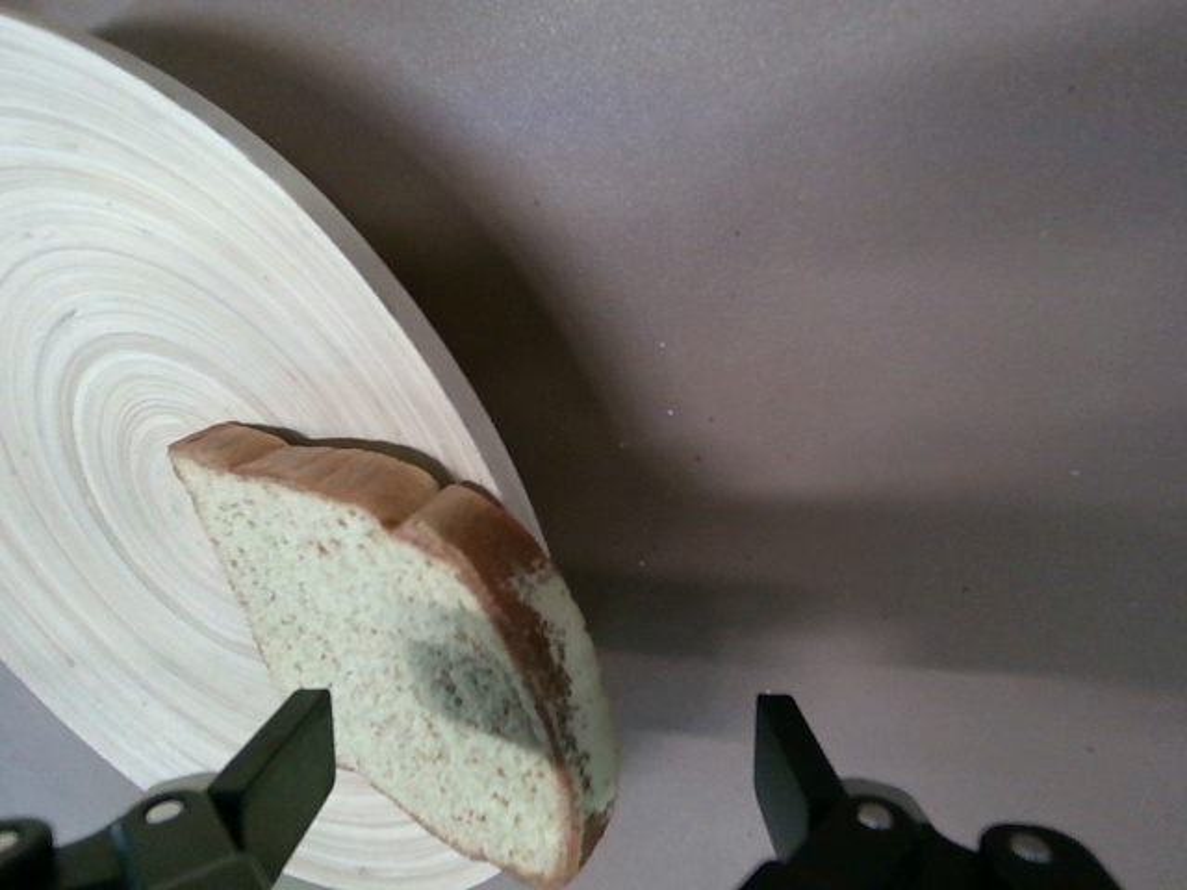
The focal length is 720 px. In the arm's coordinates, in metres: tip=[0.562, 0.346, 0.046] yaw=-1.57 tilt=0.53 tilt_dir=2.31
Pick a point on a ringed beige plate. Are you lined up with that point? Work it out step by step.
Ringed beige plate: pixel (188, 288)
Going straight down, the gripper lands at: (551, 709)
Error right in the image ≈ -0.114 m
Error up in the image ≈ 0.082 m
Image right, in the arm's axes = (cos(yaw), sin(yaw)) = (cos(-1.57), sin(-1.57)) = (0.001, -1.000)
Image up, in the arm's axes = (-sin(yaw), cos(yaw)) = (1.000, 0.001)
Move = error right × image right + error up × image up = -0.114 × (0.001, -1.000) + 0.082 × (1.000, 0.001) = (0.082, 0.114) m
New position = tip + move = (0.562, 0.346) + (0.082, 0.114) = (0.644, 0.460) m
Length of the move = √(0.082² + 0.114²) = 0.140 m
Lined up (within 0.02 m)? 0.140 ≥ 0.02, so no
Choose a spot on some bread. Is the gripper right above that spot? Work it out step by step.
Bread: pixel (397, 592)
Going straight down, the gripper lands at: (551, 709)
Error right in the image ≈ -0.032 m
Error up in the image ≈ 0.029 m
Image right, in the arm's axes = (cos(yaw), sin(yaw)) = (cos(-1.57), sin(-1.57)) = (0.001, -1.000)
Image up, in the arm's axes = (-sin(yaw), cos(yaw)) = (1.000, 0.001)
Move = error right × image right + error up × image up = -0.032 × (0.001, -1.000) + 0.029 × (1.000, 0.001) = (0.029, 0.032) m
New position = tip + move = (0.562, 0.346) + (0.029, 0.032) = (0.591, 0.378) m
Length of the move = √(0.029² + 0.032²) = 0.043 m
Lined up (within 0.02 m)? 0.043 ≥ 0.02, so no
